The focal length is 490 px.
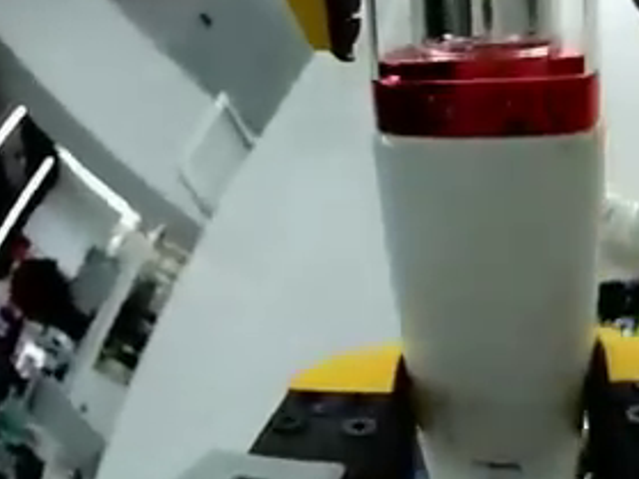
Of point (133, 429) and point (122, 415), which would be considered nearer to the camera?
point (133, 429)

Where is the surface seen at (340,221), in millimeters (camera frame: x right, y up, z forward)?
(21, 19, 499)

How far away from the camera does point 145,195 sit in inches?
112.79

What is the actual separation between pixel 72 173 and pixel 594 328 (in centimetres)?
557.0

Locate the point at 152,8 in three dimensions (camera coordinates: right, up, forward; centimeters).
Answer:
(-140.5, 161.5, 333.1)

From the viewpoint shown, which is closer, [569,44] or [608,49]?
[569,44]

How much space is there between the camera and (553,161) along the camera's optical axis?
6.3 cm

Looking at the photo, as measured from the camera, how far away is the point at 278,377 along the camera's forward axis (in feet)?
1.409

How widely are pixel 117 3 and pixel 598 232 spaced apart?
4.221m

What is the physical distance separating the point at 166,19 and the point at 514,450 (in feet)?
12.673

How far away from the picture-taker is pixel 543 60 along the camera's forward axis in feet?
0.191

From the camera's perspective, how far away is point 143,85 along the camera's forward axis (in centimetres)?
281.7

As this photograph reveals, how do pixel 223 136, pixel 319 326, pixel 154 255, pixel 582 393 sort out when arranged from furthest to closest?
pixel 154 255 > pixel 223 136 > pixel 319 326 > pixel 582 393

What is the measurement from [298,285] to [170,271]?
3.153 m

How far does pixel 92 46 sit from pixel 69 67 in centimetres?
21.2

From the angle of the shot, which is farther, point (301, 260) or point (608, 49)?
point (301, 260)

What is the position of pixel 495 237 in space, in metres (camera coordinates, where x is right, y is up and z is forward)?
(0.026, 0.000, 0.070)

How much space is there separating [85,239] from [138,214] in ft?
6.920

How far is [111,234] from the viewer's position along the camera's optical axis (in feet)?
16.153

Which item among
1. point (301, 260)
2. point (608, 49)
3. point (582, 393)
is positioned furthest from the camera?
point (301, 260)

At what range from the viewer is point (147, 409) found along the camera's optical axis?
2.468 ft

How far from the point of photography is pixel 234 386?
500 mm

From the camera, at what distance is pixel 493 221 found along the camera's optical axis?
69 millimetres
